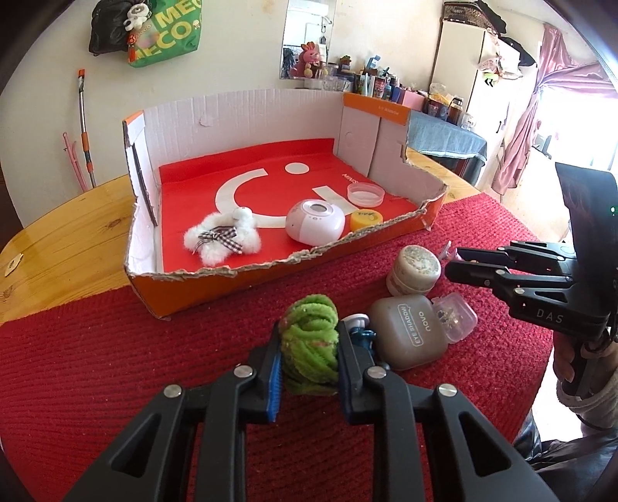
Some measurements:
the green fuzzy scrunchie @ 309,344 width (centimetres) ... 2.4
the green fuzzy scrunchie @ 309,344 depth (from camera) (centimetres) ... 9.2
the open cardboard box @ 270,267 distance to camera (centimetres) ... 13.1
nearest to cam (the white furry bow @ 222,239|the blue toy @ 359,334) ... blue toy
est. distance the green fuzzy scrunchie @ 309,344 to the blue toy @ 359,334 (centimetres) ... 3.9
